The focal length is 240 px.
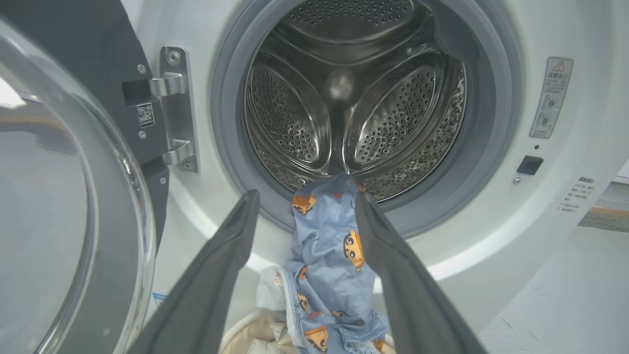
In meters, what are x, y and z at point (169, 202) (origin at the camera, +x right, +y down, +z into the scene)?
(-0.184, 0.041, 0.310)

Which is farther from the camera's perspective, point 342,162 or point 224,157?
point 342,162

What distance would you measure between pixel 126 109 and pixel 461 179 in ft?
1.166

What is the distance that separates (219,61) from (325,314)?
1.037ft

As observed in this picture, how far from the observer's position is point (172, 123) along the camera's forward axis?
0.863 feet

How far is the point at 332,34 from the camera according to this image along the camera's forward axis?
518 millimetres

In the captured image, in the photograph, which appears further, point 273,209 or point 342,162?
point 342,162

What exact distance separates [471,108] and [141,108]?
14.02 inches

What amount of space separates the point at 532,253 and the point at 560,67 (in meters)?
0.242

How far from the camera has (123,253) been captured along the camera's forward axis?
155 millimetres

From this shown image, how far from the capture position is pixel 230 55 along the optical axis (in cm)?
23.2

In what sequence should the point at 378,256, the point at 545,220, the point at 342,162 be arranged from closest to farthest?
the point at 378,256
the point at 545,220
the point at 342,162

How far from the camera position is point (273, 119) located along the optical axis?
0.638 meters

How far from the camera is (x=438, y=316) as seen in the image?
0.180ft

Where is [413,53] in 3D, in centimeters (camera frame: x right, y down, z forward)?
(22.5, -26.3, 53.7)

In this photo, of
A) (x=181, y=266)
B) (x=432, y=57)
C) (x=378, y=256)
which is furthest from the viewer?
(x=432, y=57)

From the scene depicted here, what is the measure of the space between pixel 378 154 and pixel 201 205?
1.545 ft

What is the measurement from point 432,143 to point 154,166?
55.8cm

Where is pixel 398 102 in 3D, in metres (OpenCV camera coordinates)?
(0.210, -0.168, 0.588)

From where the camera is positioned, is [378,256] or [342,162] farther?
[342,162]

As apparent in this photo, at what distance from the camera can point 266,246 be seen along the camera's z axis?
363 millimetres

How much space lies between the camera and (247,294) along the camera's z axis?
385 millimetres

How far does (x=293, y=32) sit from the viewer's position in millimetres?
517
